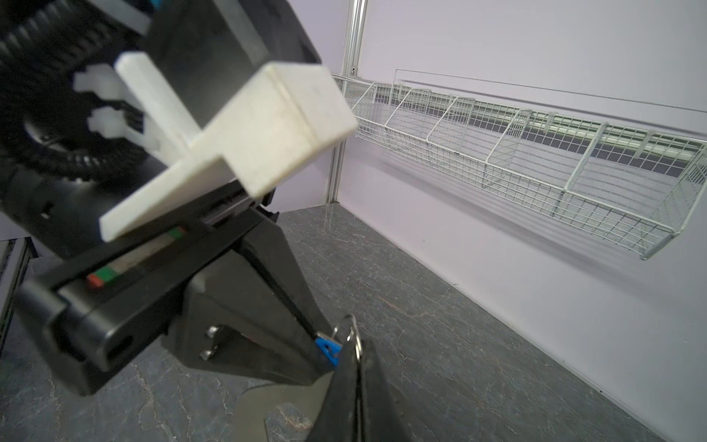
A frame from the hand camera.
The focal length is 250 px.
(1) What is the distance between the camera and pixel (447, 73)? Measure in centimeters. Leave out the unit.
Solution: 56.2
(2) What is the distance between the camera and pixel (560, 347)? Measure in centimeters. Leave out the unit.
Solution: 49.2
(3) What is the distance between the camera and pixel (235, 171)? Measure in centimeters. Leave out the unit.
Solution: 6.1
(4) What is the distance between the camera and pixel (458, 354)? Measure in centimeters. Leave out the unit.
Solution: 44.6
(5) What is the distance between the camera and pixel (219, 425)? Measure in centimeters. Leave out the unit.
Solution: 29.4
